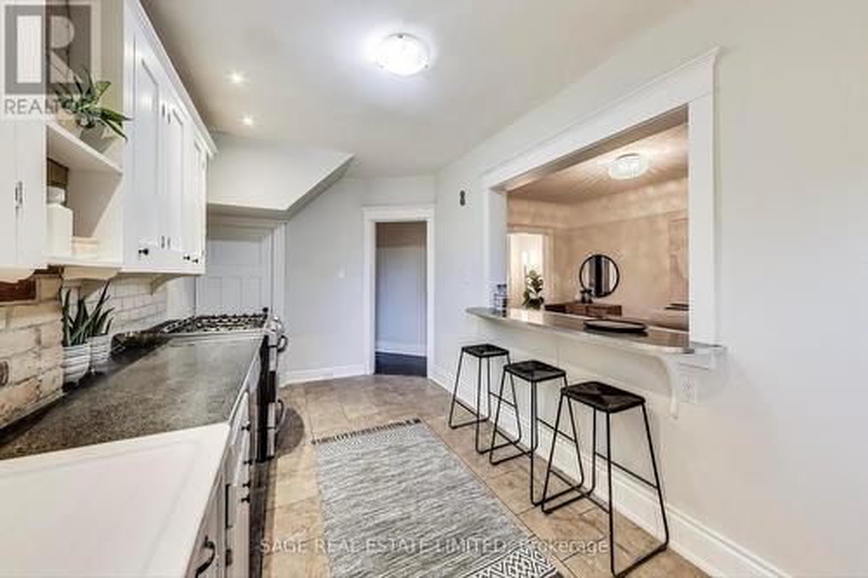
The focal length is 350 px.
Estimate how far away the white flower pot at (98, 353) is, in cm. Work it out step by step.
Edges: (99, 335), (102, 371)
Physical size ≈ 16.0 cm
Apparent size = √((102 − 99)² + (371 − 335)²) = 36 px
Distance = focal length × physical size / apparent size = 350 × 16.0 / 36 = 155.6 cm
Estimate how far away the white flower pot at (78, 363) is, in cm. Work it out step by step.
Edges: (76, 345), (76, 384)
Physical size ≈ 15.1 cm
Apparent size = 384 − 345 = 39 px
Distance = focal length × physical size / apparent size = 350 × 15.1 / 39 = 135.5 cm
